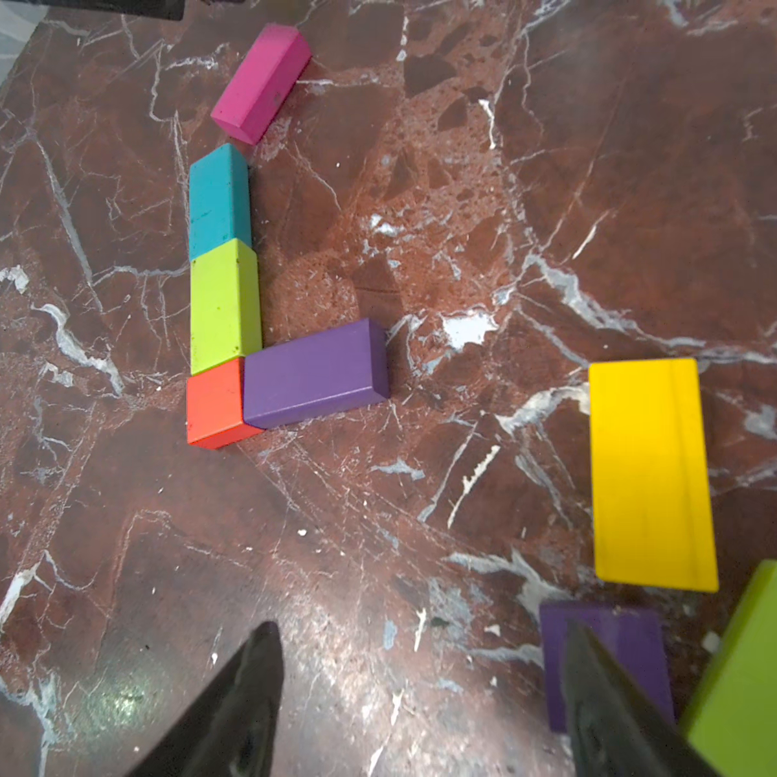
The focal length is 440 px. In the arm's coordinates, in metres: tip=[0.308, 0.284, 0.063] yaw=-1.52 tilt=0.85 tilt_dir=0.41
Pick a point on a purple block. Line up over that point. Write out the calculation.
Purple block: pixel (322, 373)
Going straight down, the gripper lands at: (481, 609)
Gap right in the image ~ -0.056 m
Gap up in the image ~ 0.078 m
Image right, in the arm's axes = (cos(yaw), sin(yaw)) = (cos(-1.52), sin(-1.52)) = (0.051, -0.999)
Image up, in the arm's axes = (-sin(yaw), cos(yaw)) = (0.999, 0.051)
Move = gap right * image right + gap up * image up = -0.056 * (0.051, -0.999) + 0.078 * (0.999, 0.051) = (0.075, 0.060) m
Goal = tip + move = (0.308, 0.284) + (0.075, 0.060) = (0.383, 0.344) m
Distance to move = sqrt(0.075**2 + 0.060**2) = 0.096 m
Lined up before the move (within 0.02 m)? 0.096 >= 0.02, so no
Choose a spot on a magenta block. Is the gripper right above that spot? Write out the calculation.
Magenta block: pixel (279, 55)
Going straight down, the gripper lands at: (481, 609)
Gap right in the image ~ -0.096 m
Gap up in the image ~ 0.253 m
Image right, in the arm's axes = (cos(yaw), sin(yaw)) = (cos(-1.52), sin(-1.52)) = (0.051, -0.999)
Image up, in the arm's axes = (-sin(yaw), cos(yaw)) = (0.999, 0.051)
Move = gap right * image right + gap up * image up = -0.096 * (0.051, -0.999) + 0.253 * (0.999, 0.051) = (0.248, 0.109) m
Goal = tip + move = (0.308, 0.284) + (0.248, 0.109) = (0.556, 0.393) m
Distance to move = sqrt(0.248**2 + 0.109**2) = 0.271 m
Lined up (within 0.02 m)? 0.271 >= 0.02, so no
